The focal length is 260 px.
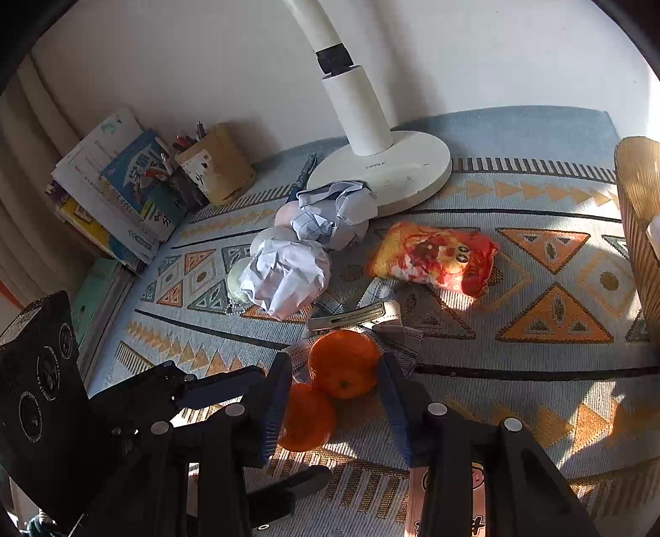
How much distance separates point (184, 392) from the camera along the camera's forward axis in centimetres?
12.6

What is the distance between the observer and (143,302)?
1.132 feet

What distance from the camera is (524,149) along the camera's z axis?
0.202 m

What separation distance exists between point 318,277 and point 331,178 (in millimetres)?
150

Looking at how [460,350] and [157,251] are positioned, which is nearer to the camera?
[460,350]

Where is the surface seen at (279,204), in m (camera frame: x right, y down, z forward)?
(-0.064, -0.081, 0.317)

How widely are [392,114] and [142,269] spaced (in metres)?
0.524

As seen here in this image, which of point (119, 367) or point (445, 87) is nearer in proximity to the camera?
point (445, 87)

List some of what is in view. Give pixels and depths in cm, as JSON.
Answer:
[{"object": "snack bag", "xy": [435, 258], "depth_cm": 14.9}, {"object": "woven cloth", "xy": [540, 269], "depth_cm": 13.1}]

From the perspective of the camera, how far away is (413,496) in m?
0.075

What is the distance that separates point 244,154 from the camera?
1.370 feet

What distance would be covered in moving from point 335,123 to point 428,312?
0.302 meters

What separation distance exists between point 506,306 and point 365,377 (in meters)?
0.096

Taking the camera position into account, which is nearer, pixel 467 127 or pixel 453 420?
pixel 453 420

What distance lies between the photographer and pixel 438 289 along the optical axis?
158 mm

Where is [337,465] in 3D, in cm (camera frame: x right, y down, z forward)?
(0.4, 10.8, 11.3)

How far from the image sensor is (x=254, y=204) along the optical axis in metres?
0.352

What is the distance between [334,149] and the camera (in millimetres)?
342
